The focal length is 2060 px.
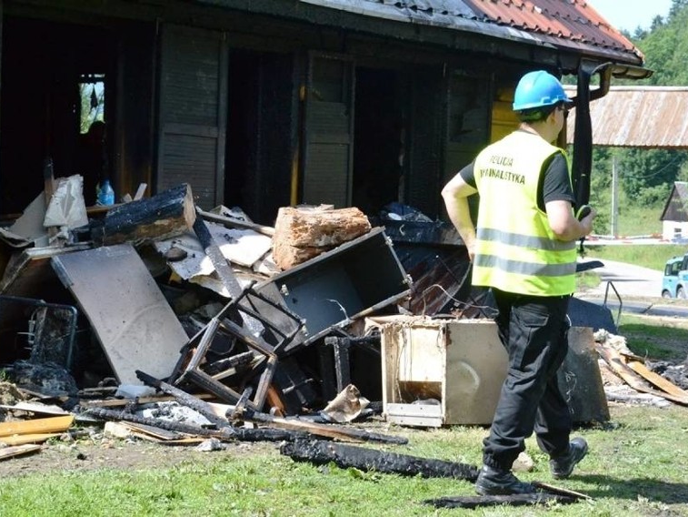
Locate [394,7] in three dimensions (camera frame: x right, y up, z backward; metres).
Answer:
(0.49, 2.39, -19.65)

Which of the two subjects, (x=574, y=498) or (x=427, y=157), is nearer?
(x=574, y=498)

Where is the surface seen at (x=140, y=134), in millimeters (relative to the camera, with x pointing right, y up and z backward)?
(-1834, 1118, -18528)

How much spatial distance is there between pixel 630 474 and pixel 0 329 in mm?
5837

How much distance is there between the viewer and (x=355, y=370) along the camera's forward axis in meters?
16.4

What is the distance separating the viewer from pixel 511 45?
2284cm

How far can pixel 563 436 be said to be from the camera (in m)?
11.3

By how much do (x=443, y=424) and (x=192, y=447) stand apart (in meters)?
2.65

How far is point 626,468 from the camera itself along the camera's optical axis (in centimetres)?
1239

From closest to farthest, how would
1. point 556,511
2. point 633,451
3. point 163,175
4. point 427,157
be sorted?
point 556,511
point 633,451
point 163,175
point 427,157

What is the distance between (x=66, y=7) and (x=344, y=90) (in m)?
5.30

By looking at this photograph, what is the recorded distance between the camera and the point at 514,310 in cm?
1082

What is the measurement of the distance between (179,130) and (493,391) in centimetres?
502

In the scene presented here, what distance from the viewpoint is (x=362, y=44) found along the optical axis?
22.2 meters

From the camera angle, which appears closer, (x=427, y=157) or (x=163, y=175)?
(x=163, y=175)

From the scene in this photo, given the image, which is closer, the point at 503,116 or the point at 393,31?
the point at 393,31

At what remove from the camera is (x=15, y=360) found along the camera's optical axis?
1587cm

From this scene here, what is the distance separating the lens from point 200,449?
491 inches

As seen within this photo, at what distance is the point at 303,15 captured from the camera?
60.0ft

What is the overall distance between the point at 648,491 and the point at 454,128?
13727mm

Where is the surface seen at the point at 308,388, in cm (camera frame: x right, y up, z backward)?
(-27, -99, -1573)

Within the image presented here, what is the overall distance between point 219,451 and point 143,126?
6578 millimetres

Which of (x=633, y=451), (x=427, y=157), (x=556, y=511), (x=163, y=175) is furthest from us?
(x=427, y=157)
